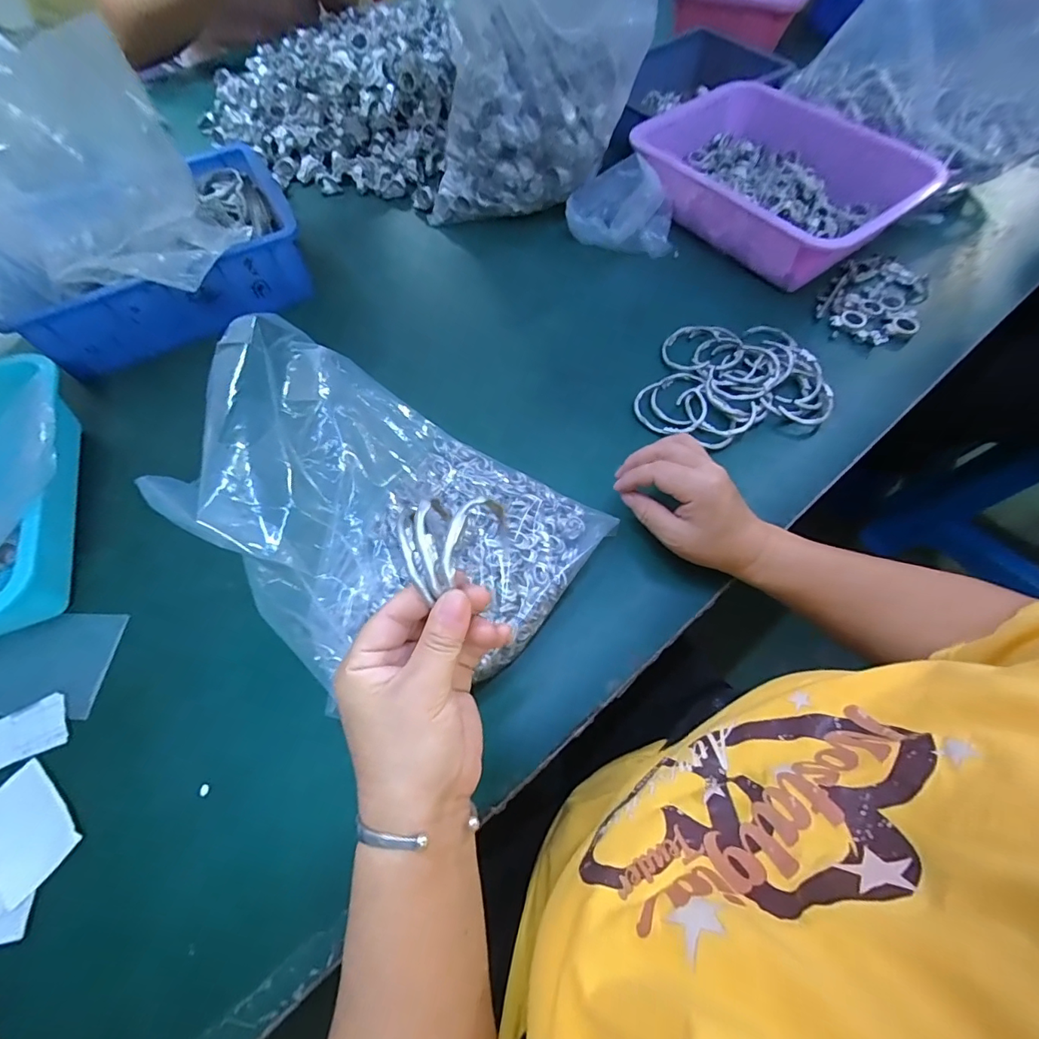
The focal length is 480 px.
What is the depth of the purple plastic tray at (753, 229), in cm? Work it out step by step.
Endpoints: (637, 125), (880, 233)
True size ≈ 32.2 cm
Size in the image = √((880 − 637)² + (233 − 125)²) = 266 px
Depth = focal length × true size ÷ size in the image = 480 × 32.2 ÷ 266 = 58.1 cm
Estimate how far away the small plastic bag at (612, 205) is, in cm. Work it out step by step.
Endpoints: (565, 209), (671, 210)
True size ≈ 12.9 cm
Size in the image = √((671 − 565)² + (210 − 209)²) = 106 px
Depth = focal length × true size ÷ size in the image = 480 × 12.9 ÷ 106 = 58.4 cm
